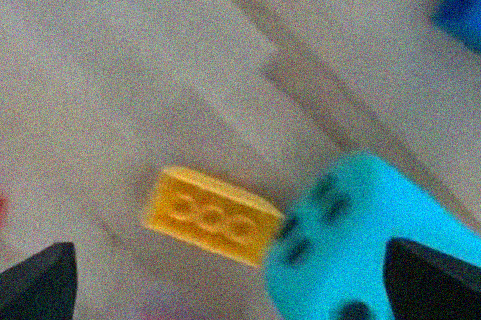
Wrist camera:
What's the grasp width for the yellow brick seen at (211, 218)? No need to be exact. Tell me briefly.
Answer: The yellow brick seen at (211, 218) has a width of 36mm.
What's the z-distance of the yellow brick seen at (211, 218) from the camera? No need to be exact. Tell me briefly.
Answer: The yellow brick seen at (211, 218) sits 253mm from the camera.
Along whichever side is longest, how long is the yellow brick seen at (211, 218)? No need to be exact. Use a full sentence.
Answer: At full length, the yellow brick seen at (211, 218) measures close to 65mm.
